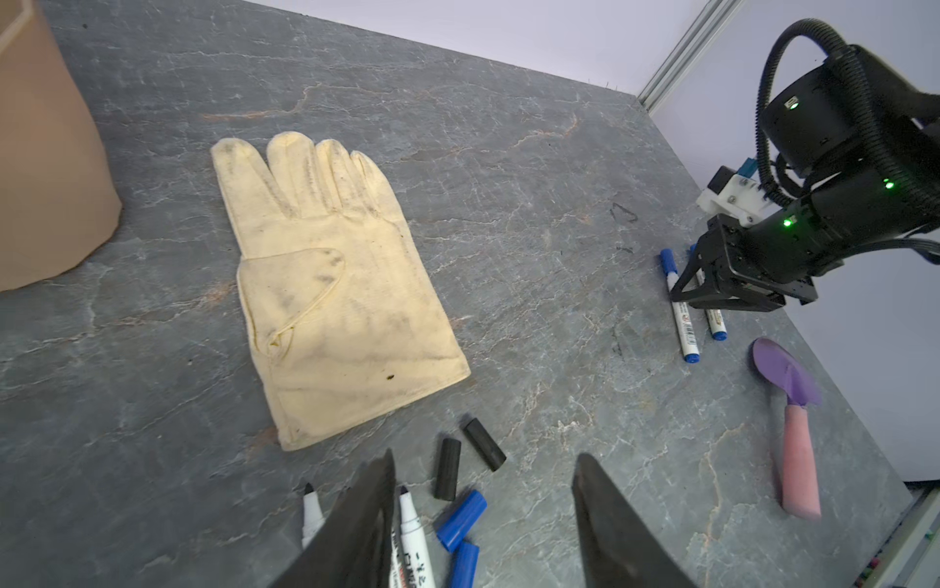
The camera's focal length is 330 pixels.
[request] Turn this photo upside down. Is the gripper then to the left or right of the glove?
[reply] Left.
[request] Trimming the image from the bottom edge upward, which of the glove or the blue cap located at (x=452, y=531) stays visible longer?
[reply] The glove.
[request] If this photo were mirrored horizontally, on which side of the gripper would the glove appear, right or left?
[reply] Right.
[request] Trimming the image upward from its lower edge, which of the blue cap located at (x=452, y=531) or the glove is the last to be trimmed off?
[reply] The glove.
